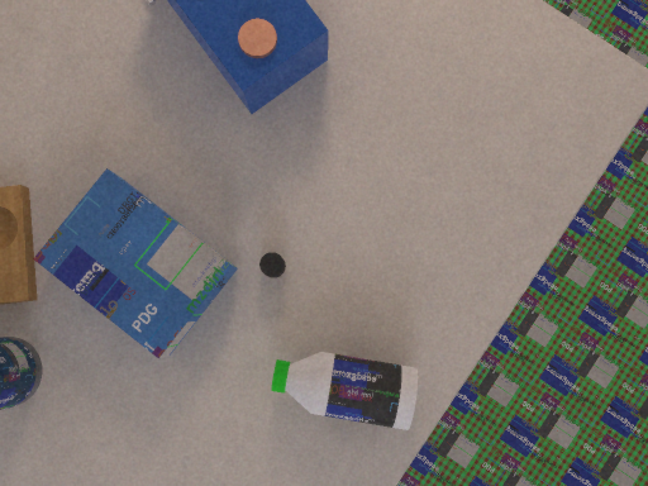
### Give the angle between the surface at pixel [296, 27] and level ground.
0°

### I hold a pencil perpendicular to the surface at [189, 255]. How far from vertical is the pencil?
0°

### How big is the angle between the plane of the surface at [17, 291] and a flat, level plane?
0°

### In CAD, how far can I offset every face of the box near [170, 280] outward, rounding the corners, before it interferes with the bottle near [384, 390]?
0.09 metres

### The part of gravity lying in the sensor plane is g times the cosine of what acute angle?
85°

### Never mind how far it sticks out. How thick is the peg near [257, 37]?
0.04 metres

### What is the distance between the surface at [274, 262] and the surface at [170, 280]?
0.10 metres

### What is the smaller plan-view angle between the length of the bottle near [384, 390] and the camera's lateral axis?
10°

